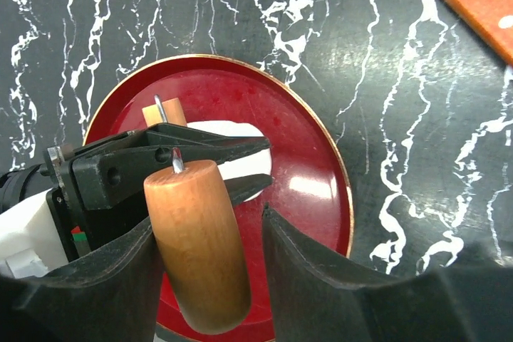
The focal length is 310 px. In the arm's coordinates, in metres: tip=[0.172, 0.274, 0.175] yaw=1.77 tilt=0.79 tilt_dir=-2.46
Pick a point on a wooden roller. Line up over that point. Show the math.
Wooden roller: pixel (194, 224)
Spot straight below the gripper: (243, 185)
Gap right in the image ≈ 0.016 m, ignoring height (the point only appears left of the landing spot because of the viewpoint)
Gap up in the image ≈ 0.008 m, ignoring height (the point only appears below the landing spot because of the viewpoint)
Image right, in the arm's axes = (cos(yaw), sin(yaw)) = (cos(1.77), sin(1.77)) = (-0.198, 0.980)
Image up, in the arm's axes = (-sin(yaw), cos(yaw)) = (-0.980, -0.198)
Move = gap right × image right + gap up × image up = 0.016 × (-0.198, 0.980) + 0.008 × (-0.980, -0.198) = (-0.011, 0.014) m
Goal = tip + move = (0.172, 0.274) + (-0.011, 0.014) = (0.161, 0.288) m
Length of the move = √((-0.011)² + 0.014²) = 0.018 m
Lined up before the move (within 0.02 m)? 0.018 < 0.02, so yes
